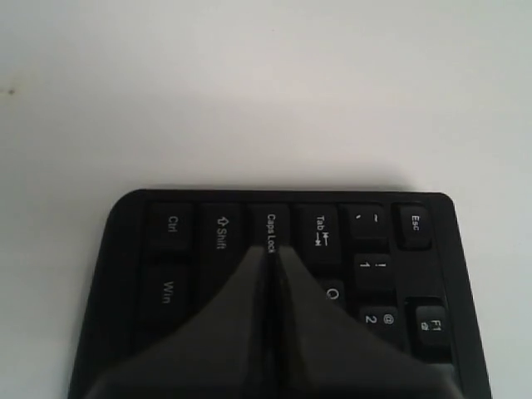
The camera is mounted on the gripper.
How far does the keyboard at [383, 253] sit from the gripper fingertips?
2.2 in
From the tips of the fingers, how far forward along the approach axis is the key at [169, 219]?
1.5 in
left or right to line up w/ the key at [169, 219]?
left
